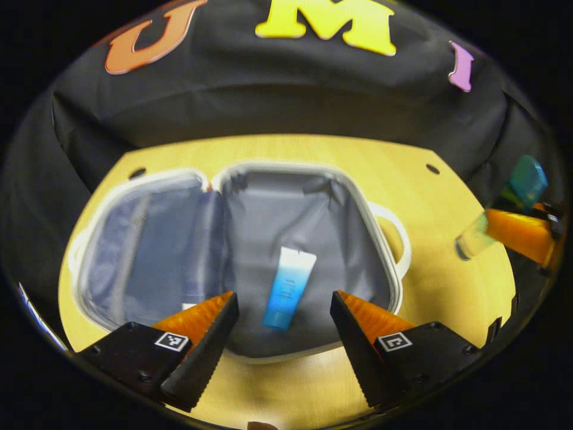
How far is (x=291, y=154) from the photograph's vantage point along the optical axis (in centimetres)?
40.2

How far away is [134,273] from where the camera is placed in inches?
6.71

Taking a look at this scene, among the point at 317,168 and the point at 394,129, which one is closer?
the point at 317,168

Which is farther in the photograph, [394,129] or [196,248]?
[394,129]

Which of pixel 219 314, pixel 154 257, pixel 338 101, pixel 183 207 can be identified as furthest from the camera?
pixel 338 101

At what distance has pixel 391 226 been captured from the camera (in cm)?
25.1

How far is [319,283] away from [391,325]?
5.49 inches

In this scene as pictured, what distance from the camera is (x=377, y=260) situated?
18.9 centimetres

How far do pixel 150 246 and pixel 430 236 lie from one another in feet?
1.442

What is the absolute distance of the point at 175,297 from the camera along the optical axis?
0.158 m

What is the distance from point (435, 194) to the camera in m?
0.343

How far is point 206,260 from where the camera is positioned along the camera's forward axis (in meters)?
0.166

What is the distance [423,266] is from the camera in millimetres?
230

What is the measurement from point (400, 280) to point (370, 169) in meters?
0.303

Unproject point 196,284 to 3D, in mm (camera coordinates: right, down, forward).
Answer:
(-81, 71, 146)

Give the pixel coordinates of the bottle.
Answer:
(523, 179)

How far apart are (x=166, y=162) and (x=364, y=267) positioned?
0.486 meters

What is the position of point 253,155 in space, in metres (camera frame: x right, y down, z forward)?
(-0.074, -0.149, 0.396)

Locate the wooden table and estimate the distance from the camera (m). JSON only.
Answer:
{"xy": [446, 197], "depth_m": 0.340}
